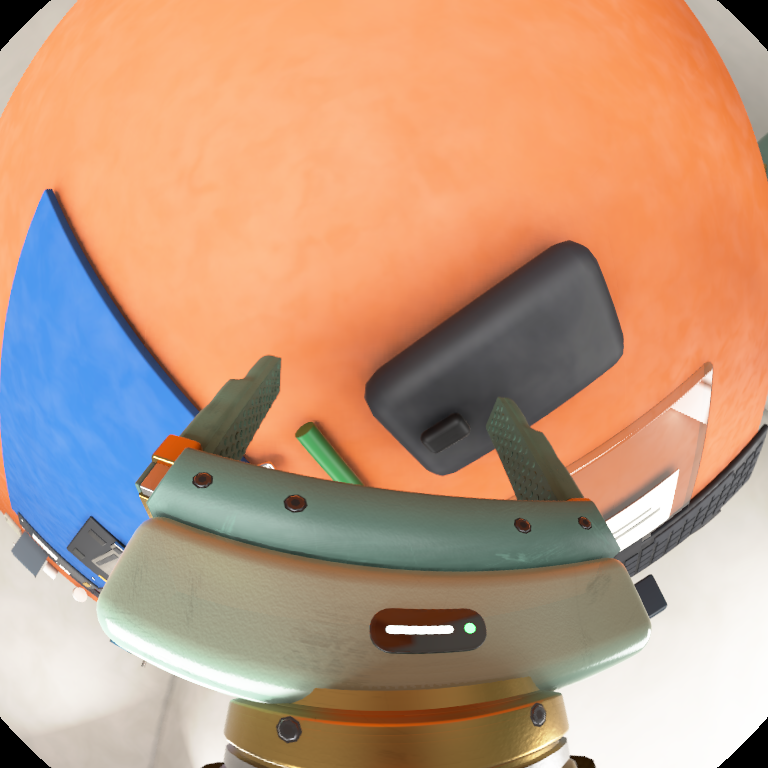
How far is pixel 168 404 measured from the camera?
0.209 meters

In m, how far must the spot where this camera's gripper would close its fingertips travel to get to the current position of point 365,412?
0.080

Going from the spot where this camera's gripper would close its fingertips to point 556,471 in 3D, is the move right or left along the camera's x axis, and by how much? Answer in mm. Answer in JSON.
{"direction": "right", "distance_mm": 63}

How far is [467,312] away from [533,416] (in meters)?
0.082

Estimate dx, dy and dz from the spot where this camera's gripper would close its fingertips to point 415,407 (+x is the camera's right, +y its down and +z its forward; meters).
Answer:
(0.016, 0.009, 0.028)

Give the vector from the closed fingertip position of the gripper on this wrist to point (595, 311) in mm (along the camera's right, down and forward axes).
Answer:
(125, -49, -2)

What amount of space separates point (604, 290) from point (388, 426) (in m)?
0.162

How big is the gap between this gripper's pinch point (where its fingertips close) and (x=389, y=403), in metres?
0.029

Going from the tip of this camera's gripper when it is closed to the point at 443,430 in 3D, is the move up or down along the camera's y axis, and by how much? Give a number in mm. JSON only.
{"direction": "down", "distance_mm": 22}

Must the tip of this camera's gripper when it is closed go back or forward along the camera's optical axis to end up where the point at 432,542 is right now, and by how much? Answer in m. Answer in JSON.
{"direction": "back", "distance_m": 0.099}

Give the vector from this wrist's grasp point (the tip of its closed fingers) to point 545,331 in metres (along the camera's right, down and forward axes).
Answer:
(0.090, -0.035, 0.005)

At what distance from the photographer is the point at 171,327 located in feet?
0.639

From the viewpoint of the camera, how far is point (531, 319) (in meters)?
0.155

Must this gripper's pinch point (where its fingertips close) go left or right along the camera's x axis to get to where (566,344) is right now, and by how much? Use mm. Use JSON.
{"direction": "right", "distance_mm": 107}

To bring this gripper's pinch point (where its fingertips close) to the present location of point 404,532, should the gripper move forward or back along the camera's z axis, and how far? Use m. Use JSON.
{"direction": "back", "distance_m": 0.098}

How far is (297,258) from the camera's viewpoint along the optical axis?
0.177 meters

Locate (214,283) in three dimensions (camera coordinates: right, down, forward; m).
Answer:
(-0.117, -0.069, 0.182)

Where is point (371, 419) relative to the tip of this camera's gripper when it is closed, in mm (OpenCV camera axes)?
(-12, 22, 79)

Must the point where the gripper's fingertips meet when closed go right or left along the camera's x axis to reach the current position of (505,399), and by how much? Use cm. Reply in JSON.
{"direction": "right", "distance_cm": 6.0}

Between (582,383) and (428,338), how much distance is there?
0.109 m
